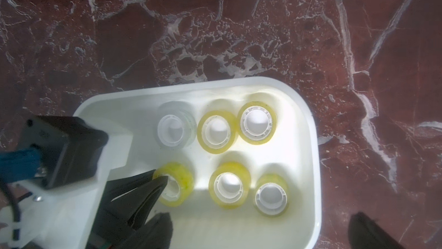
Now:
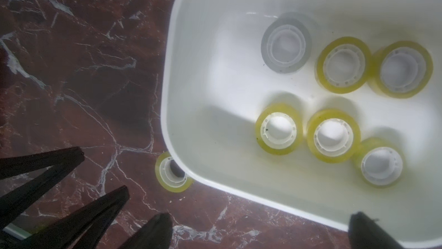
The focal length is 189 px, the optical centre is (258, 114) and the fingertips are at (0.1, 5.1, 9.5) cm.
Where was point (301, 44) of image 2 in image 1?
[182, 125]
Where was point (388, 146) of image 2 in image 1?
[270, 181]
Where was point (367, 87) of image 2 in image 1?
[241, 139]
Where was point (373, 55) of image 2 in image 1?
[236, 116]
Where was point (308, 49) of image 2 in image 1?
[187, 127]
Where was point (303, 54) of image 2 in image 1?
[185, 133]
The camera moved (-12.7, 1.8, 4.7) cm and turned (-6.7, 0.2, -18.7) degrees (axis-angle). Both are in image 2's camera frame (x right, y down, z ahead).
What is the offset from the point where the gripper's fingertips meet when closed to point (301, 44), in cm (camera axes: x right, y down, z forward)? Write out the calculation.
Match in image 1: (182, 125)
Lens distortion: small
With the camera's turn undone = (182, 125) rotated by (6.7, -0.2, 18.7) degrees = (185, 78)
Parallax in x = 185 − 301 = -116 px
Pixels from centre = 185 − 258 = -73 px
Depth = (focal length × move right − pixels from centre × move ahead) ÷ parallax = (189 × (-12.7) − (-73) × 4.7) ÷ (-116) = (-2400.3 − (-343.1)) ÷ (-116) = -2057.2 ÷ (-116) = 17.7 cm
Right of the camera ≈ 4.0 cm
Down from the camera ≈ -6.1 cm
Offset = (right, down, depth) − fingertips = (4.0, -6.1, 17.7) − (0.1, 5.1, 9.5) = (3.9, -11.2, 8.2) cm
Between the fingers? no
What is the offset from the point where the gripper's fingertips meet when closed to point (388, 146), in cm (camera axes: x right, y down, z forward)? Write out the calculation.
Match in image 1: (270, 181)
Lens distortion: small
With the camera's turn undone = (270, 181) rotated by (6.7, -0.2, 18.7) degrees = (251, 158)
Parallax in x = 251 − 388 = -137 px
Pixels from centre = 251 − 258 = -7 px
Depth = (focal length × move right − pixels from centre × move ahead) ÷ parallax = (189 × (-12.7) − (-7) × 4.7) ÷ (-137) = (-2400.3 − (-32.9)) ÷ (-137) = -2367.4 ÷ (-137) = 17.3 cm
Right of the camera = (x − centre x) × depth ÷ focal length = (388 − 258) × 17.3 ÷ 189 = 11.9 cm
Down from the camera = (y − centre y) × depth ÷ focal length = (146 − 114) × 17.3 ÷ 189 = 2.9 cm
Offset = (right, down, depth) − fingertips = (11.9, 2.9, 17.3) − (0.1, 5.1, 9.5) = (11.8, -2.2, 7.8) cm
Between the fingers? no
